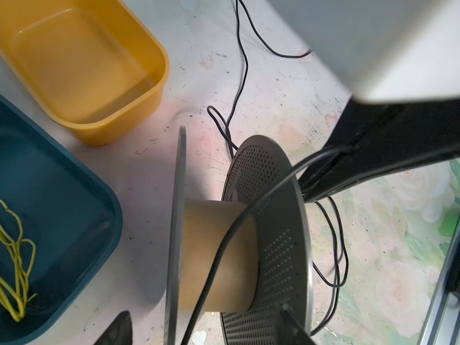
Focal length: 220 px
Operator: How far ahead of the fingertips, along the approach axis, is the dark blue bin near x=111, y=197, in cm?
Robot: About 14.6cm along the axis.
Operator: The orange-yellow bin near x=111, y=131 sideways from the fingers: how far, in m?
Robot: For the orange-yellow bin near x=111, y=131: 0.111m left.
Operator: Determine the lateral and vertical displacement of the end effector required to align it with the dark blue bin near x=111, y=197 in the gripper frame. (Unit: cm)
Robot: Move 9.1cm left and 2.4cm down.
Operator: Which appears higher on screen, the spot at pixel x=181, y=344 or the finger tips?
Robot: In the image, the finger tips appear higher than the spot at pixel x=181, y=344.
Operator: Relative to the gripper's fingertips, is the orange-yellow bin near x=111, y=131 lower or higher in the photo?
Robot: The orange-yellow bin near x=111, y=131 is higher in the photo.
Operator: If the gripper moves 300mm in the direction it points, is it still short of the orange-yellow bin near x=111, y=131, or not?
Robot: No
